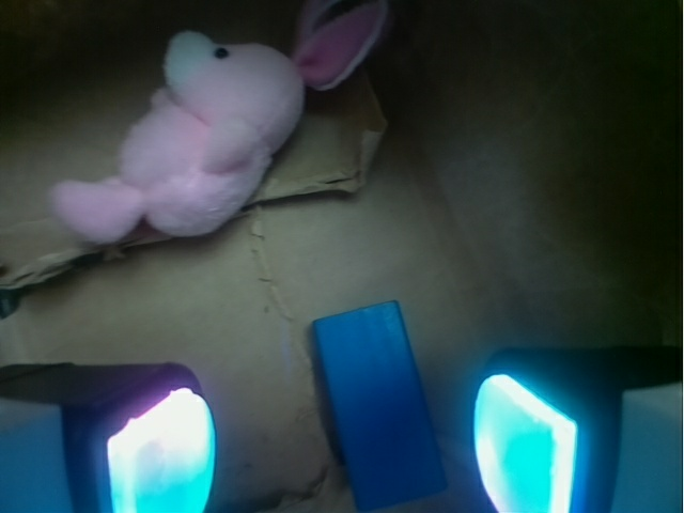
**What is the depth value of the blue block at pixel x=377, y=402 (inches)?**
4.6 inches

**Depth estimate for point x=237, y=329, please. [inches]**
5.2 inches

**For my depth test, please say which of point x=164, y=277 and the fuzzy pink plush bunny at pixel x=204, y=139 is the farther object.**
Point x=164, y=277

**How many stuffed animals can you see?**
Just one.

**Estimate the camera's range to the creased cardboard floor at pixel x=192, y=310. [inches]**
5.1 inches

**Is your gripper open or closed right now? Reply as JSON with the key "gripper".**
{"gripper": "open"}

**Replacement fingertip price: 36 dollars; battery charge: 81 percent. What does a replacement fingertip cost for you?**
A replacement fingertip costs 36 dollars.

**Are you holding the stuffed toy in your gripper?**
No, I'm not.

